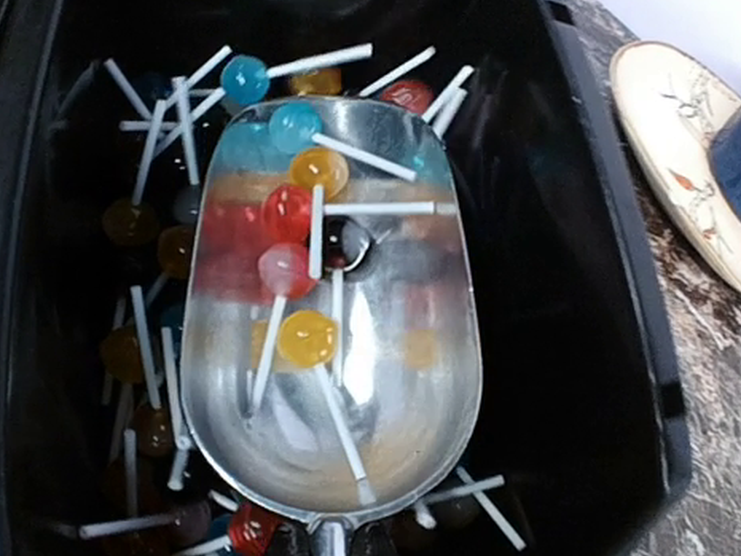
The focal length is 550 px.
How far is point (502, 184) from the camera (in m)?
0.133
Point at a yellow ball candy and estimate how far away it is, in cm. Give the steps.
Position in the image: (306, 338)
Opposite edges: (278, 339), (335, 339)
Size in the image = 335 − 278 = 57 px
True size ≈ 1.3 cm
Depth = focal length × true size ÷ size in the image = 550 × 1.3 ÷ 57 = 12.5 cm
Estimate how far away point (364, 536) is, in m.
0.081
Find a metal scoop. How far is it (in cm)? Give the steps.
Position in the image: (410, 389)
Opposite edges: (182, 373), (480, 373)
Size in the image = 480 − 182 = 298 px
True size ≈ 6.1 cm
Depth = focal length × true size ÷ size in the image = 550 × 6.1 ÷ 298 = 11.3 cm
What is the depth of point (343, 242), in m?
0.131
